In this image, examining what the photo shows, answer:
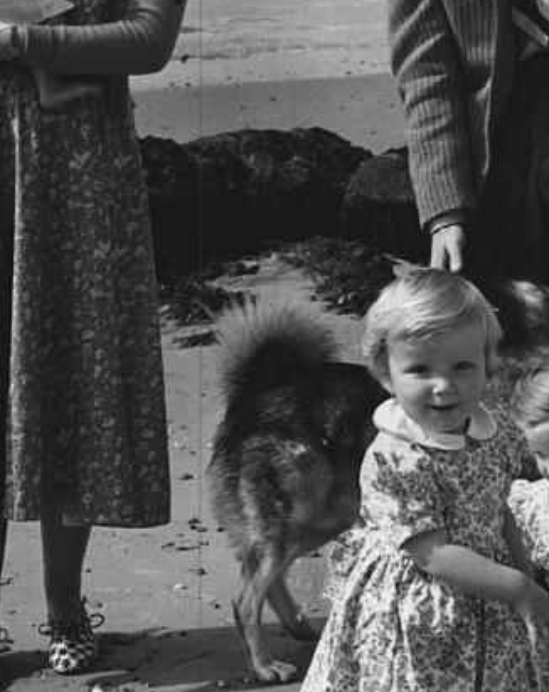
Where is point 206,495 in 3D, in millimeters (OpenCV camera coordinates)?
(-123, 269, 3540)

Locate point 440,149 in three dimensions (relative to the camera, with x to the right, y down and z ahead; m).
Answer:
(0.26, -0.30, 3.00)

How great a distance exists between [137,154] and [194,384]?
511mm

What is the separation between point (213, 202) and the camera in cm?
371

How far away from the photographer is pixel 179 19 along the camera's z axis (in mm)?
3191

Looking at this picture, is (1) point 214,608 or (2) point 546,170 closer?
(2) point 546,170

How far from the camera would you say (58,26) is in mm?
3130

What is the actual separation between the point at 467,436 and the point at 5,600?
49.8 inches

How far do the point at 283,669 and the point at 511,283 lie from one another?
828 millimetres

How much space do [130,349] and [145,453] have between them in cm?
19

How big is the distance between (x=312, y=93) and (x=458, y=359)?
4.30 feet

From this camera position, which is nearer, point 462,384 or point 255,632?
point 462,384

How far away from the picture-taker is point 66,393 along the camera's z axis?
3395 millimetres

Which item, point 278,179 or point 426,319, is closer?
point 426,319

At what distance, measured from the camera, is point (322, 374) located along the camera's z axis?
333 centimetres

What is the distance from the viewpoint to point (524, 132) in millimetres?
3014

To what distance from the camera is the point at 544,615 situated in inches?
103

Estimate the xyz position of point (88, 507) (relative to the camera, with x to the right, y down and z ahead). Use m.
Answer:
(-0.32, 0.28, 3.41)

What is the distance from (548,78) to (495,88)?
0.09 meters

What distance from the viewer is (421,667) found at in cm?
264

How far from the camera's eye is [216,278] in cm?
369
